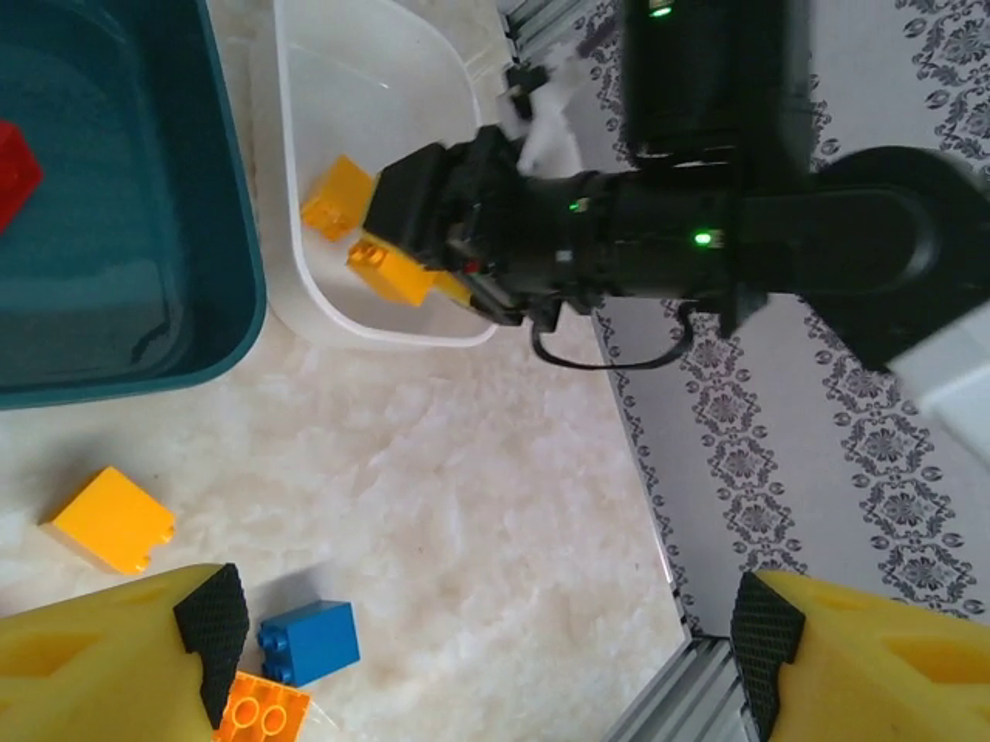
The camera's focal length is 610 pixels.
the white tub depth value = 46 cm.
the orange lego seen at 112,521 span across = 4 cm.
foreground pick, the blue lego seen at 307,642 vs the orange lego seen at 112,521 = The orange lego.
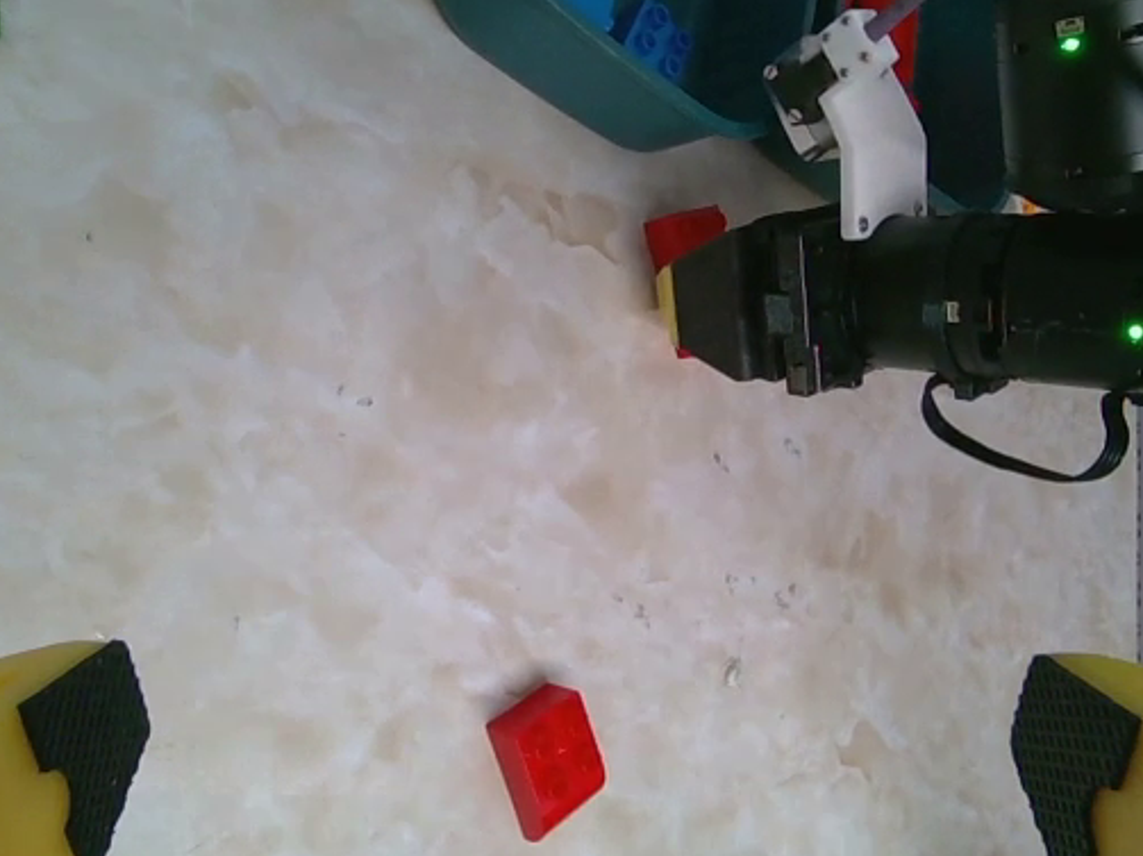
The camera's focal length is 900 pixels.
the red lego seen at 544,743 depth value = 32 cm.
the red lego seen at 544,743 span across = 4 cm.
